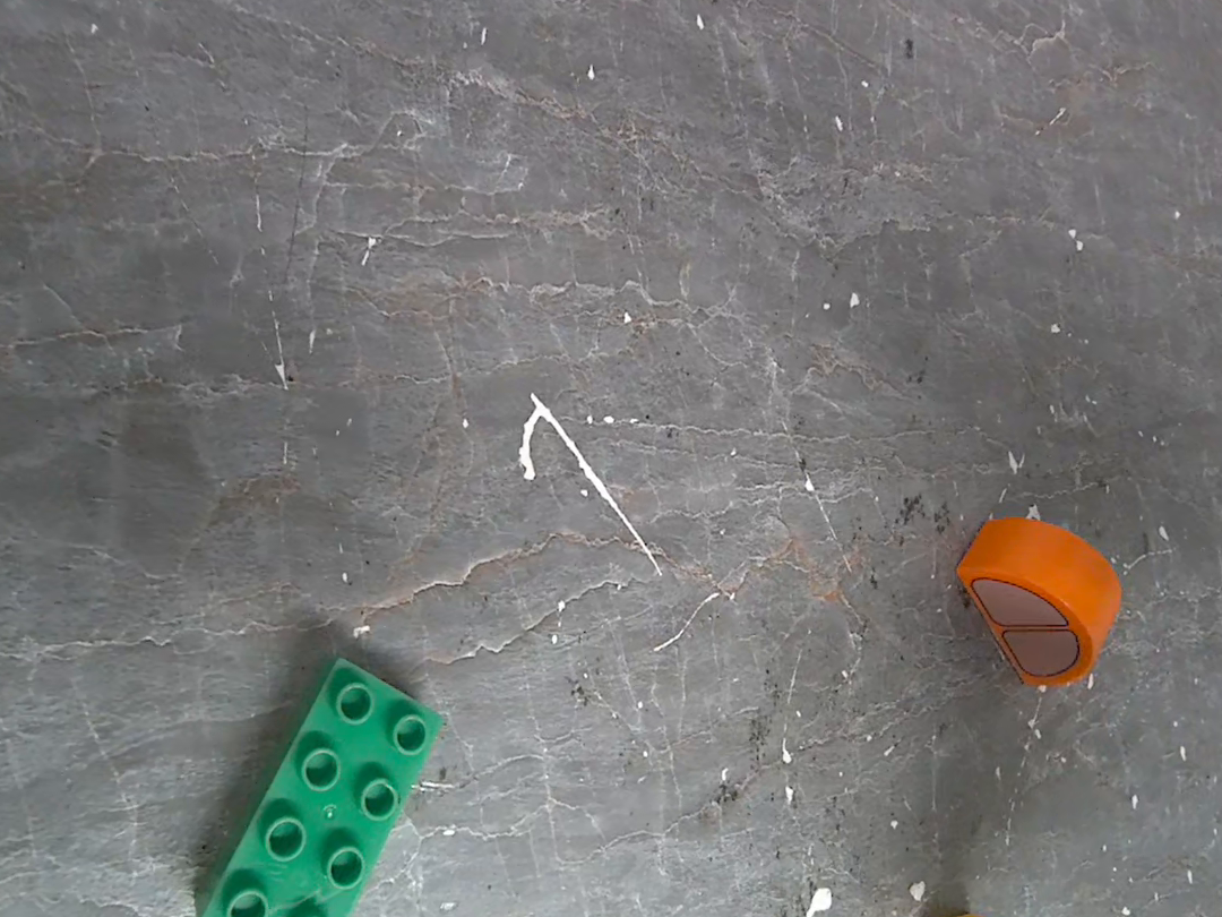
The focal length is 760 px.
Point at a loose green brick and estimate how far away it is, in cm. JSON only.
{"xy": [319, 812], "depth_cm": 18.1}
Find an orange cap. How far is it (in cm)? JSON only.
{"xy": [1041, 602], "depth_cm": 30.0}
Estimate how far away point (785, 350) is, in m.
0.29
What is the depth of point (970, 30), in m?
0.35
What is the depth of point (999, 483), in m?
0.34
